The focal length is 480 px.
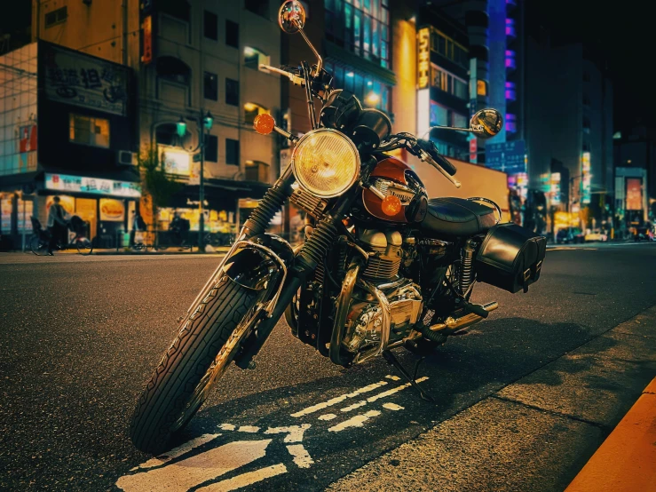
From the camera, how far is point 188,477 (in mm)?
2041

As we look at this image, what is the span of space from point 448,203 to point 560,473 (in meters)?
2.07

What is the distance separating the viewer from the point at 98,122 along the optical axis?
78.8 feet

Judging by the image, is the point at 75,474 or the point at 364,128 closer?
the point at 75,474

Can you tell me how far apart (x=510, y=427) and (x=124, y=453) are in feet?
6.60

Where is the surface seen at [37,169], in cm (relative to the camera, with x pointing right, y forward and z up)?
(-1302, 2164, 345)

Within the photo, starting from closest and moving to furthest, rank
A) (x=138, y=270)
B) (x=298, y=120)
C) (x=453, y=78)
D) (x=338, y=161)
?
(x=338, y=161) → (x=138, y=270) → (x=298, y=120) → (x=453, y=78)

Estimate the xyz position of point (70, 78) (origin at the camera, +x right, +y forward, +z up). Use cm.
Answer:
(-1213, 2272, 788)

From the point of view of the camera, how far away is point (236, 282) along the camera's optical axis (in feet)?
7.31

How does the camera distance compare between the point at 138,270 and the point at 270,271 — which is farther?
the point at 138,270

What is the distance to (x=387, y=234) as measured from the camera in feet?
9.37

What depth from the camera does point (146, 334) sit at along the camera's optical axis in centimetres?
440

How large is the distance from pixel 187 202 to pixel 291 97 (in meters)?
10.5

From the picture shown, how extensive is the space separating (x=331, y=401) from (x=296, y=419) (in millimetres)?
347

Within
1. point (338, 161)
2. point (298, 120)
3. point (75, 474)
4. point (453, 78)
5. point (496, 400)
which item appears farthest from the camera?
point (453, 78)

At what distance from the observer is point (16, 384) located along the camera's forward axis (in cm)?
302

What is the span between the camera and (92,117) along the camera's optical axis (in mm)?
23734

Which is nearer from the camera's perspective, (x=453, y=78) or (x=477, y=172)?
(x=477, y=172)

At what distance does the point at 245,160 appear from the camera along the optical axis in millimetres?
29875

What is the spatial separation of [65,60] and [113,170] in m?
5.34

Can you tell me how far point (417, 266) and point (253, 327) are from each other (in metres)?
1.54

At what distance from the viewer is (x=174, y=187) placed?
24.7 m

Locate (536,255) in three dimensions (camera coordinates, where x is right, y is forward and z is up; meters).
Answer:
(1.72, 3.97, -0.08)
